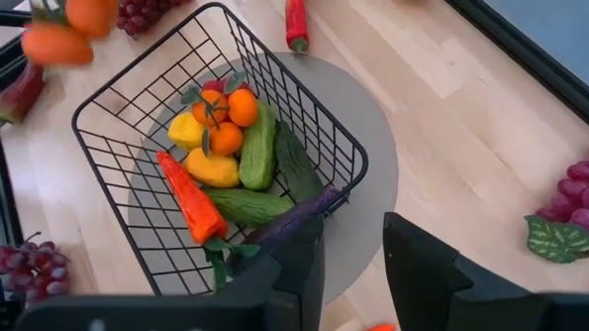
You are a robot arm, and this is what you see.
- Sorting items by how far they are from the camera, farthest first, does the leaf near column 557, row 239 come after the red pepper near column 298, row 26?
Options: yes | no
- yes
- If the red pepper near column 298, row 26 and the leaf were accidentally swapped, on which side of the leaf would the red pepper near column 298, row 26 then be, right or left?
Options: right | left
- right
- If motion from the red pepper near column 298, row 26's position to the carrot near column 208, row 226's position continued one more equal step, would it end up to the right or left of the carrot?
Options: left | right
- left
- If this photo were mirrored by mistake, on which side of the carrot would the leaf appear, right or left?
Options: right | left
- left
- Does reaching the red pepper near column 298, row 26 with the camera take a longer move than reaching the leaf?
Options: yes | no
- yes
